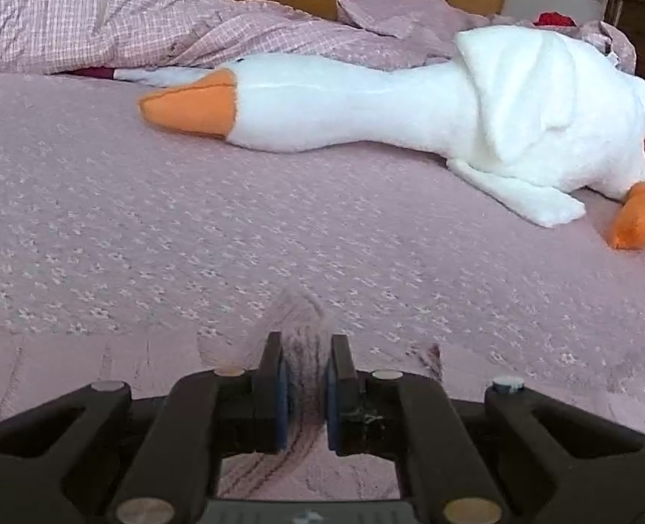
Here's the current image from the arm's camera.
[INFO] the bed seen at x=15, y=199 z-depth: 43.2 cm
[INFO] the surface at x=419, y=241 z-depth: 55.7 cm
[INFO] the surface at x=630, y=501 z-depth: 5.9 cm
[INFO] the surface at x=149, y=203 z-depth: 48.9 cm
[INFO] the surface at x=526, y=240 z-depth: 63.6 cm
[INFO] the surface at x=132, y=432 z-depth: 9.0 cm
